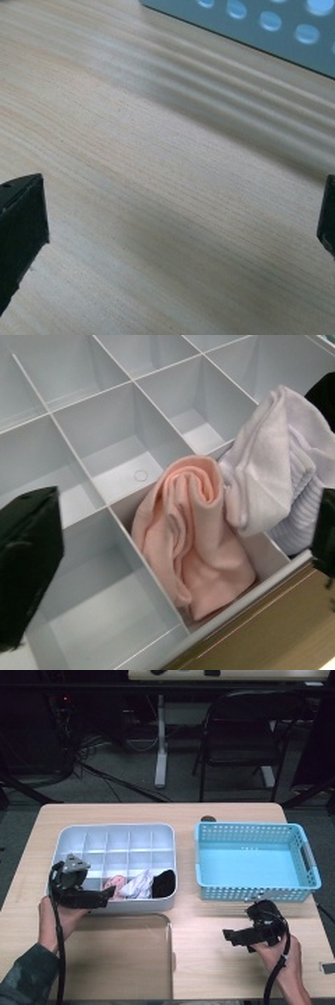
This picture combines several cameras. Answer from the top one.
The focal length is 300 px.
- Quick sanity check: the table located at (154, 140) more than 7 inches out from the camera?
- nope
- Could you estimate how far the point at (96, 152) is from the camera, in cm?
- It's 14 centimeters away.
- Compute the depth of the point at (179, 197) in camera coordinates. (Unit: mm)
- About 132 millimeters.
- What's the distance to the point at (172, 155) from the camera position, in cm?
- About 14 centimeters from the camera.
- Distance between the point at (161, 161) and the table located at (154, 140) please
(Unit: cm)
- I'd say 1 centimeter.
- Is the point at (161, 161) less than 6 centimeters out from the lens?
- nope
